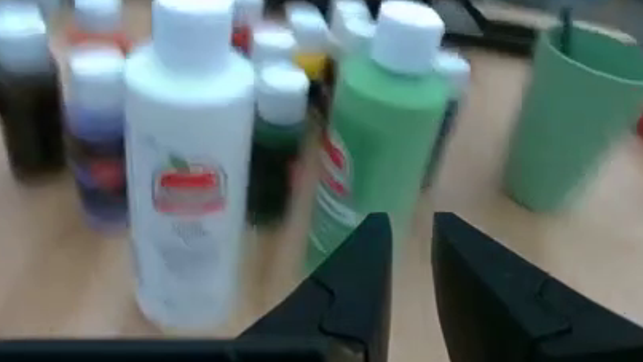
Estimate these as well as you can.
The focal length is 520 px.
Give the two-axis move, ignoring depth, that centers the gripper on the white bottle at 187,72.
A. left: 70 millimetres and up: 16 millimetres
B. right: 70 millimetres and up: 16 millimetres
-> A
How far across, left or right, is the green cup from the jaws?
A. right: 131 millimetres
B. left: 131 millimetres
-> A
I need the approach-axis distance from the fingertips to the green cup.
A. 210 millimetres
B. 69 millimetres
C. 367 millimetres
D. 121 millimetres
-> A
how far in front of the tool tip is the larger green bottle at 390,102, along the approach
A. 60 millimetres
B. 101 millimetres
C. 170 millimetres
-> B
